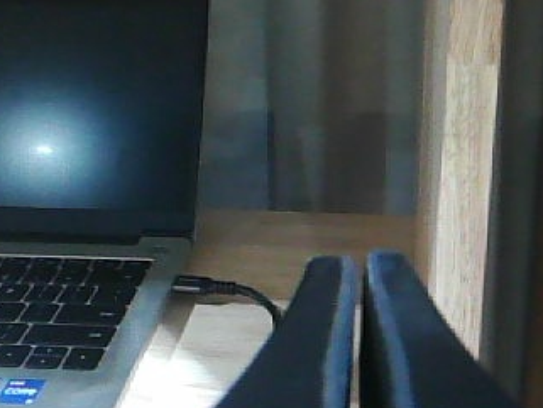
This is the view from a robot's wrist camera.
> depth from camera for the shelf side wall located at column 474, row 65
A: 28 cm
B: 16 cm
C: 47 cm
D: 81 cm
A: 28 cm
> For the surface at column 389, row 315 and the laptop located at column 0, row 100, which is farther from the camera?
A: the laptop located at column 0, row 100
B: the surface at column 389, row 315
A: the laptop located at column 0, row 100
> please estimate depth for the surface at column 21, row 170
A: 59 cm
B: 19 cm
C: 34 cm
A: 59 cm
